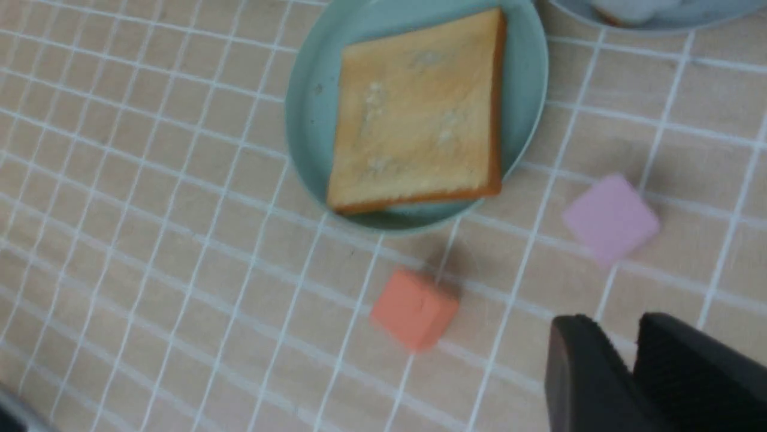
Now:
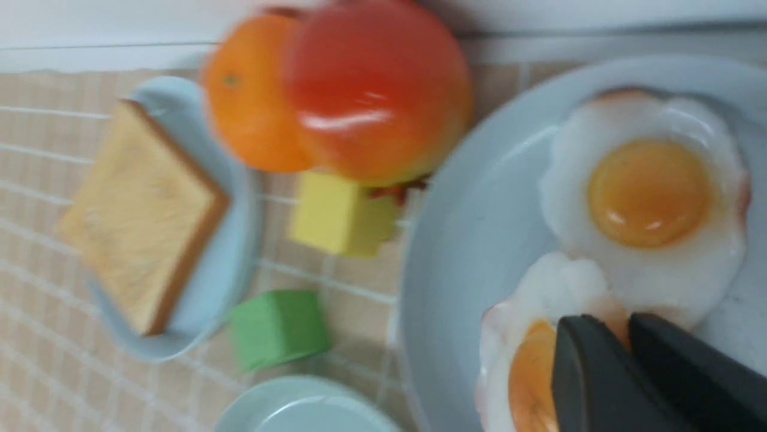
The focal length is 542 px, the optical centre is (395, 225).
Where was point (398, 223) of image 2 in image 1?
out of view
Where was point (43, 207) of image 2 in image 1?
out of view
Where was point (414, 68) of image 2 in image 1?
out of view
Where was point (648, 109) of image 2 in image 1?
out of view
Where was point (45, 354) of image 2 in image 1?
[87, 36]
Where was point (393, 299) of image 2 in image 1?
out of view
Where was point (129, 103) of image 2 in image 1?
out of view
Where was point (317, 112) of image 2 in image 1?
out of view
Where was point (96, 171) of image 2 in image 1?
out of view
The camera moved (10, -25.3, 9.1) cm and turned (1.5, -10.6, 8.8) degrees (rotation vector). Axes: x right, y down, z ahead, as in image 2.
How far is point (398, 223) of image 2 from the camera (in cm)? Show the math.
Same point in image 1: out of view, so can't triangulate
Depth by eye ≈ 27.5 cm
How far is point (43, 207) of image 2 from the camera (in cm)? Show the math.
Same point in image 1: out of view, so can't triangulate
Depth by eye ≈ 53.4 cm
